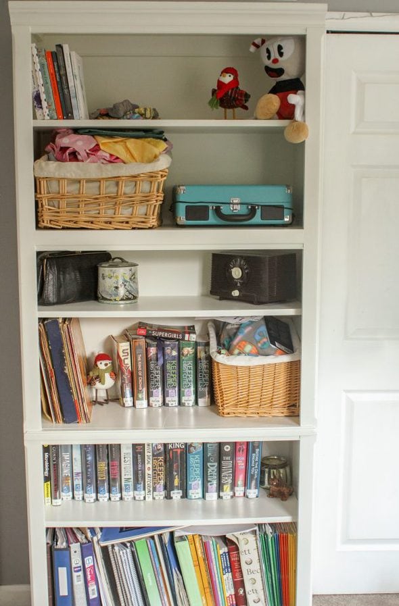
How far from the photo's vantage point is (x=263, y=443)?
2.40m

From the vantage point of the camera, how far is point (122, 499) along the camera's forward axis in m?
2.18

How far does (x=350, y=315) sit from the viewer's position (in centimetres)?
234

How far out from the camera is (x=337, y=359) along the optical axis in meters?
2.36

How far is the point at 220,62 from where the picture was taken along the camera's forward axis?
220 cm

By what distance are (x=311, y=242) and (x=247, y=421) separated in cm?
59

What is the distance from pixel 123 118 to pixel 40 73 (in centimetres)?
26

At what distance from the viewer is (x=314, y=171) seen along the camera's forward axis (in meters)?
1.94

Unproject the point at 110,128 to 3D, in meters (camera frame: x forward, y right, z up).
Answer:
(2.03, -0.27, 0.53)

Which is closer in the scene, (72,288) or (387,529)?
(72,288)

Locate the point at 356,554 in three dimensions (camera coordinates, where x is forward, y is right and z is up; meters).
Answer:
(2.45, 0.57, -0.92)

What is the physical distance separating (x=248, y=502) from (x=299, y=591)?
0.31m

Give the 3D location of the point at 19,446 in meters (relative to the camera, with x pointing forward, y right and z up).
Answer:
(2.37, -0.63, -0.51)

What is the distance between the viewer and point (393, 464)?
7.91 feet

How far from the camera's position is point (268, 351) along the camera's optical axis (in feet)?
6.91

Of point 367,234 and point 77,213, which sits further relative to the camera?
point 367,234

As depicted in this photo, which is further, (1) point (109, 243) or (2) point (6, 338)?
(2) point (6, 338)

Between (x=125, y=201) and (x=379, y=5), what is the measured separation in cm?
108

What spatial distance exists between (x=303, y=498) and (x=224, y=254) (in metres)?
0.79

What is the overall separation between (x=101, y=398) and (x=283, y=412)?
0.62 meters

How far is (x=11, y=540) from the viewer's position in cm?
241
